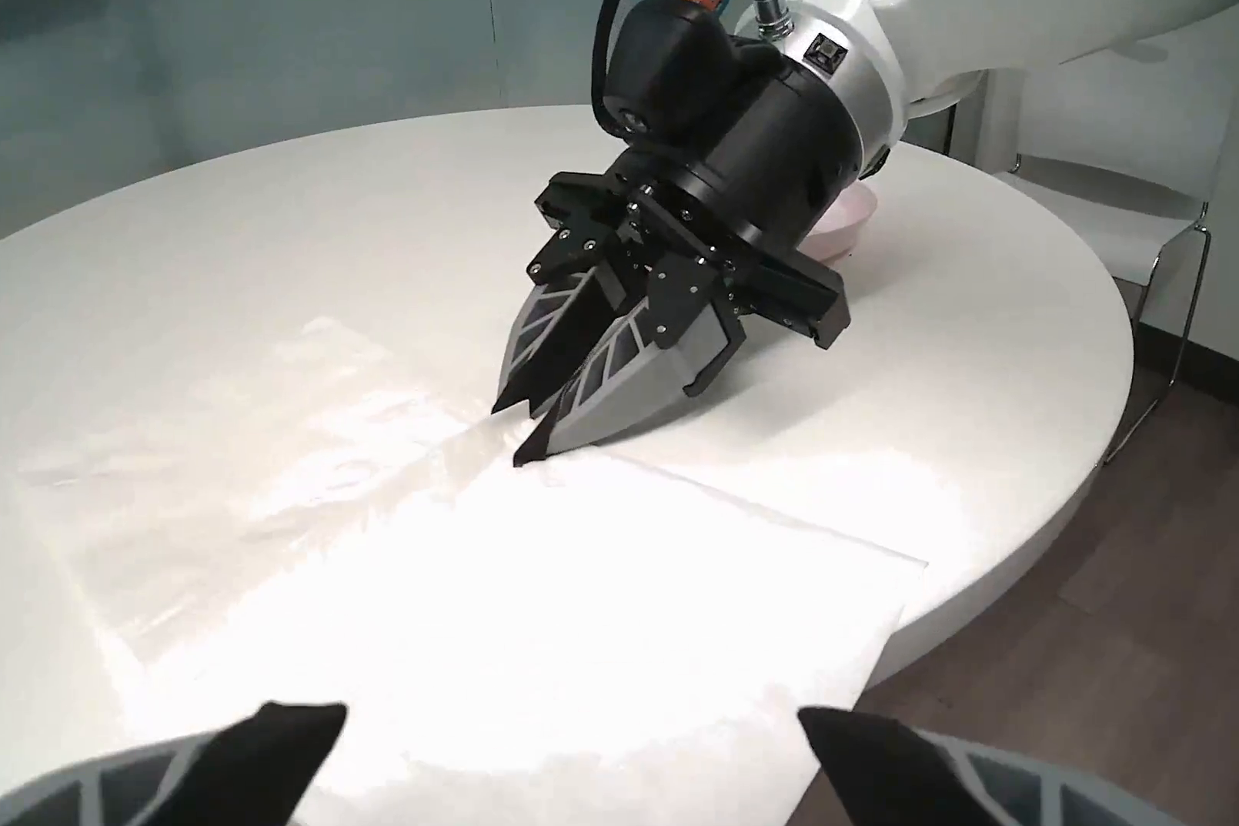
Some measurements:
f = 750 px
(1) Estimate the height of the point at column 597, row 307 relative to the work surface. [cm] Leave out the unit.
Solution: 3.5
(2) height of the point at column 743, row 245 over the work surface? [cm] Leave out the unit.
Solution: 6.8
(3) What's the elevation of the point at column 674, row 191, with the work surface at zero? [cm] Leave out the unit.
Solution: 8.2
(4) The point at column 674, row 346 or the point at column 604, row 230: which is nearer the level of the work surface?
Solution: point at column 674, row 346
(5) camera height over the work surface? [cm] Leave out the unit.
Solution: 15.8
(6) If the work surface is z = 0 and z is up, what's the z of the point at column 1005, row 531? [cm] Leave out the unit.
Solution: 0.0
